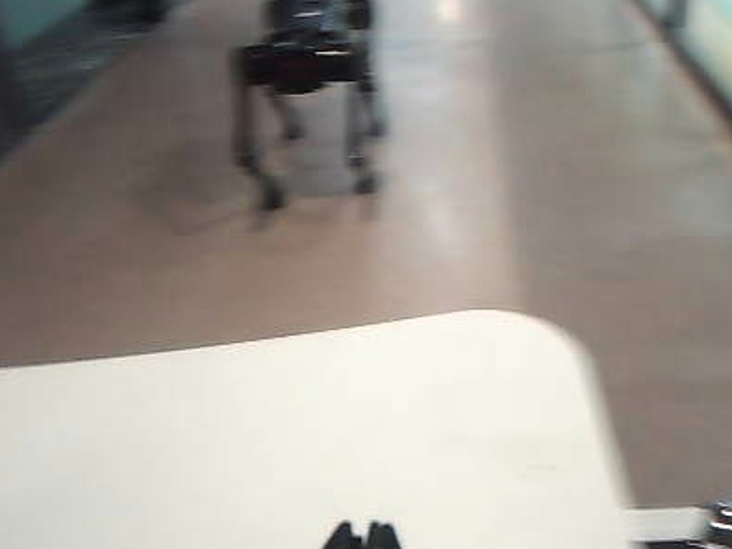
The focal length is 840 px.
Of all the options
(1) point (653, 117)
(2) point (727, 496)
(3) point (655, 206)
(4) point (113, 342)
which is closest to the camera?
(2) point (727, 496)

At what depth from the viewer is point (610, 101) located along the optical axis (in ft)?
9.351

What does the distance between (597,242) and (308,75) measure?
850 mm

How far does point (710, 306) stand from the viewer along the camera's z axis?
174.7cm

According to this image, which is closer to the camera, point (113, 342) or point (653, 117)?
point (113, 342)

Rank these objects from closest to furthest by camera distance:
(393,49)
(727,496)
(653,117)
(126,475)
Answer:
(126,475) < (727,496) < (653,117) < (393,49)

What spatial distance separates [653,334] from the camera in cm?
168.7

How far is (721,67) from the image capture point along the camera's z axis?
282.0 centimetres

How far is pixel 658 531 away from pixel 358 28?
2105 millimetres

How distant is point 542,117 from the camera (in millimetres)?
2772

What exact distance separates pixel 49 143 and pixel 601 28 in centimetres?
226.8

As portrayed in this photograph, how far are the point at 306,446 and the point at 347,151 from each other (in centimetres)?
237.6

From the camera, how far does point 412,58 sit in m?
3.454

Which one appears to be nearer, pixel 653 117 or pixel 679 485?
pixel 679 485

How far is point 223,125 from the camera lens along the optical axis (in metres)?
2.991

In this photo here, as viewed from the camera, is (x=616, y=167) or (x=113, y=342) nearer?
(x=113, y=342)

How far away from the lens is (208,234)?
229.0 cm

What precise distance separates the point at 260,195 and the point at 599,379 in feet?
4.046

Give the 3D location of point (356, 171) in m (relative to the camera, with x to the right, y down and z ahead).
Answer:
(-0.028, -0.307, 2.513)

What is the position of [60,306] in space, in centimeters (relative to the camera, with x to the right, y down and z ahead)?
(-70.2, 7.2, 204.2)

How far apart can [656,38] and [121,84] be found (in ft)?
7.255

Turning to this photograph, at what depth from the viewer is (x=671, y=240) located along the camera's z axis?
6.579 ft

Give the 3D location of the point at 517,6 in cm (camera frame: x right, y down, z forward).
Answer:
(74.0, -131.0, 401.6)
